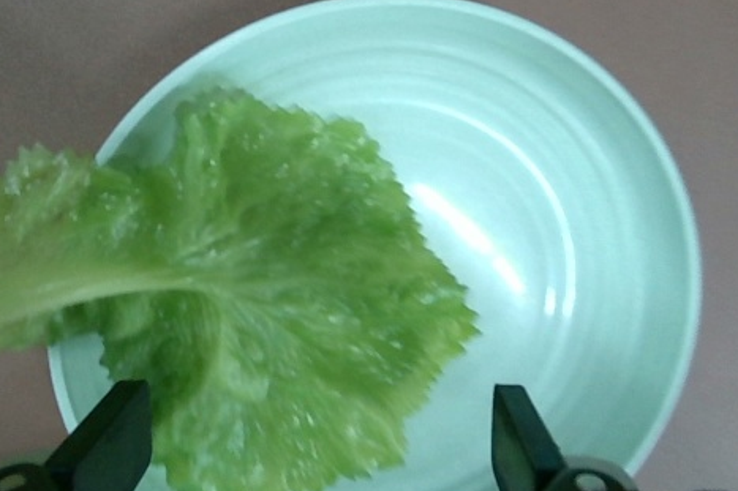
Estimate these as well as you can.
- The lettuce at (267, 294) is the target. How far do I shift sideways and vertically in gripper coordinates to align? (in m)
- left by 0.017m / up by 0.029m
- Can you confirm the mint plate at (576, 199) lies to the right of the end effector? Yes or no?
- yes
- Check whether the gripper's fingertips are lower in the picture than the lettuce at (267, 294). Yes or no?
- yes
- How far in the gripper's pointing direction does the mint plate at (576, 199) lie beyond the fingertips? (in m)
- about 0.045m
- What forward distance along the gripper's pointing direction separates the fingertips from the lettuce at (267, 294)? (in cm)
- about 2.3cm
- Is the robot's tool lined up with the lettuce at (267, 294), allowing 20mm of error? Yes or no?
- no
